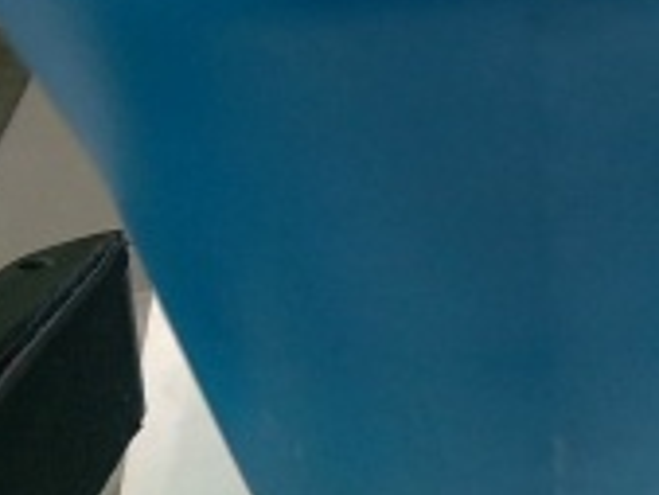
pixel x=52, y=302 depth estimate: 3 inches.
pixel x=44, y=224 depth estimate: 50 inches.
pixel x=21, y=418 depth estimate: 3 inches.
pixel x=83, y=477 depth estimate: 3 inches.
